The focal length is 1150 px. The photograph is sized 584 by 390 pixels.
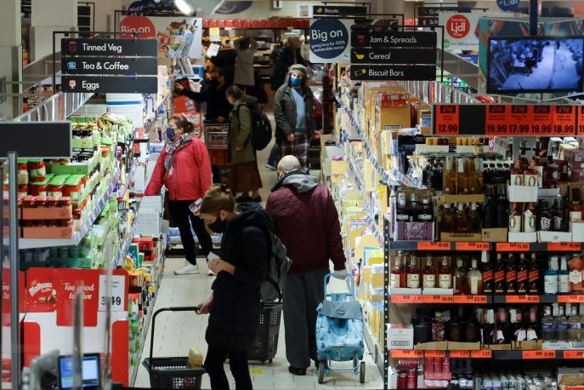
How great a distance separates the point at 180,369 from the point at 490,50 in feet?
10.8

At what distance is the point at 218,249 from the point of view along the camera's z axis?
11533 millimetres

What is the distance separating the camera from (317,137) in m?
18.4

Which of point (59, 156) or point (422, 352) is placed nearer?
point (59, 156)

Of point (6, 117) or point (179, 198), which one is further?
point (179, 198)

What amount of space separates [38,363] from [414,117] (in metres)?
7.59

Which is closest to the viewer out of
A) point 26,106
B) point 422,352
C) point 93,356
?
point 93,356

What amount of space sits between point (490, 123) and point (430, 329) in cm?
141

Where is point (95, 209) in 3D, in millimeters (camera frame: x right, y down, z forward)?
(-1317, 94, 7727)

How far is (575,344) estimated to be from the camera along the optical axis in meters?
6.99

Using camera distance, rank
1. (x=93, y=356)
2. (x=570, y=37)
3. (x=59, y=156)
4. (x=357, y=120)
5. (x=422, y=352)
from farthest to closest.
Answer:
(x=357, y=120) → (x=570, y=37) → (x=422, y=352) → (x=59, y=156) → (x=93, y=356)

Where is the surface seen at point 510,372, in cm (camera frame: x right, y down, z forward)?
(137, 111, 720)

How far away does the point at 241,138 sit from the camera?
13.5 metres

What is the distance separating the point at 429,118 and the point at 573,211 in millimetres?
2817

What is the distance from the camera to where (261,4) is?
30590 millimetres

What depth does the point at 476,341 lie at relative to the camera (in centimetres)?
694

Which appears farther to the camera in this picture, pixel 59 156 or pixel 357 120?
pixel 357 120

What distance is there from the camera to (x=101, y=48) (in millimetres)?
10048

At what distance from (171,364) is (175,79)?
10618 mm

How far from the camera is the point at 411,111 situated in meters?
10.7

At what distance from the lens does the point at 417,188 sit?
6983mm

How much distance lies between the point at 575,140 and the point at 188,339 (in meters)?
5.24

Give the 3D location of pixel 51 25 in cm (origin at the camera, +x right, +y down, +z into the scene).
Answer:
(-314, -220, 1509)
